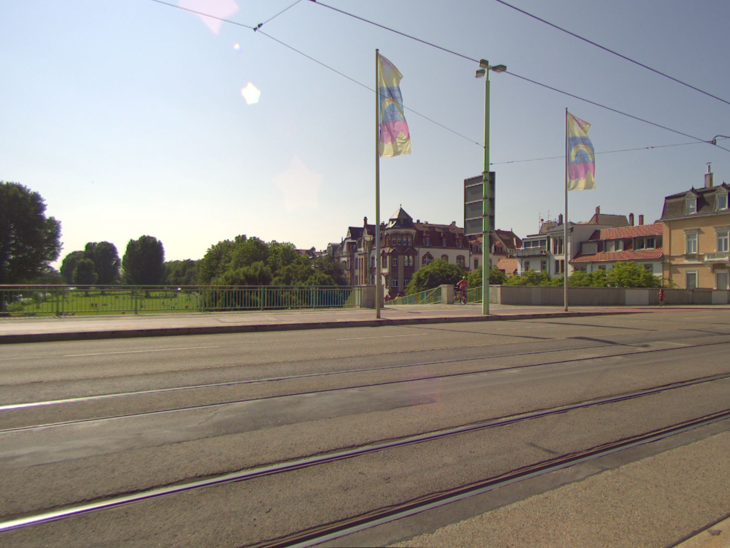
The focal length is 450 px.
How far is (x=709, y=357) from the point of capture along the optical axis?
27.0 feet

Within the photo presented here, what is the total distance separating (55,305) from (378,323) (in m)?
11.4

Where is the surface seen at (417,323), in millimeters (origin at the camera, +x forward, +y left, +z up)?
(15841, -1867, -1672)

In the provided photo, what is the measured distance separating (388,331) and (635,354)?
6243 millimetres

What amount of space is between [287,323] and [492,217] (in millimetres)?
10434

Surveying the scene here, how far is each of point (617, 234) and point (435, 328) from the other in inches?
1920

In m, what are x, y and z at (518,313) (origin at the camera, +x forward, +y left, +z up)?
(20.20, -7.00, -1.69)

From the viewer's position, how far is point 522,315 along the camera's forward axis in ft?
64.1

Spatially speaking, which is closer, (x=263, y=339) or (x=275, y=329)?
(x=263, y=339)

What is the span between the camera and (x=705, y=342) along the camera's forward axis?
1029 cm

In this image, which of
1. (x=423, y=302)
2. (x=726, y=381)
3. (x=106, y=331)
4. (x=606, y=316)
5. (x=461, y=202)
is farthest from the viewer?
(x=423, y=302)

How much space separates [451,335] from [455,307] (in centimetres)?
943

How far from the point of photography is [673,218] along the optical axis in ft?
152

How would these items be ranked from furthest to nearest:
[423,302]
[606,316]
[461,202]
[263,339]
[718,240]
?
[718,240] → [423,302] → [461,202] → [606,316] → [263,339]

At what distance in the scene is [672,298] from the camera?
3325 cm

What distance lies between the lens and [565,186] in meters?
22.6

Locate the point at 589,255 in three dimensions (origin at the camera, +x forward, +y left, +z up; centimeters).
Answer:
(5580, -2824, 228)

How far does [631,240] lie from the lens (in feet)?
169

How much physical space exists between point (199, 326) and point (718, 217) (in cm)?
4881

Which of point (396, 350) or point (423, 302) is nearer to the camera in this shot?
point (396, 350)

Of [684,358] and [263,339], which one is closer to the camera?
[684,358]

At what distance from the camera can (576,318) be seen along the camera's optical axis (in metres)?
17.8

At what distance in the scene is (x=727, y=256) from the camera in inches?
1613
